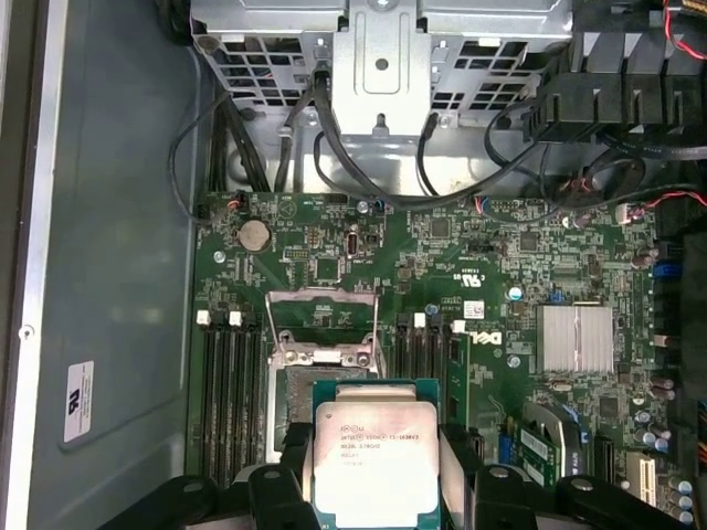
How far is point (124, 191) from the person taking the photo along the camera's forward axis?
201 mm

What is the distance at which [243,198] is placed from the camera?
0.918 feet

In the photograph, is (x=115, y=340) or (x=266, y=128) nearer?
(x=115, y=340)

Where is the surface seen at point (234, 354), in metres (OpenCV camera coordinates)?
(-0.075, 0.055, 0.282)

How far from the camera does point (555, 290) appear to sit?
0.284m

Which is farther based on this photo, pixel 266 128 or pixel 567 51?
pixel 266 128

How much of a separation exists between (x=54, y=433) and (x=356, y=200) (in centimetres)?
20.4

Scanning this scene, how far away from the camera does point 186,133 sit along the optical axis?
0.869 feet

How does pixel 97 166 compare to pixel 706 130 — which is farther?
pixel 706 130

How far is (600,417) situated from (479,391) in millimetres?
79

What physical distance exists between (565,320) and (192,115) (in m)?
0.273

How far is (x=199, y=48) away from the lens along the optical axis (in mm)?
234

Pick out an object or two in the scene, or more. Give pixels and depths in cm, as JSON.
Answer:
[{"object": "cpu", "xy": [376, 453], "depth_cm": 15.2}]

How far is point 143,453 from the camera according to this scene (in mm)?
233

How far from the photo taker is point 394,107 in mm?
213

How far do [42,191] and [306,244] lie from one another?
16.4 cm

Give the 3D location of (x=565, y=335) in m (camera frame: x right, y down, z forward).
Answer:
(0.134, 0.041, 0.272)

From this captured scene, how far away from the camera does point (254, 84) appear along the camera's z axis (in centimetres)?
27.3
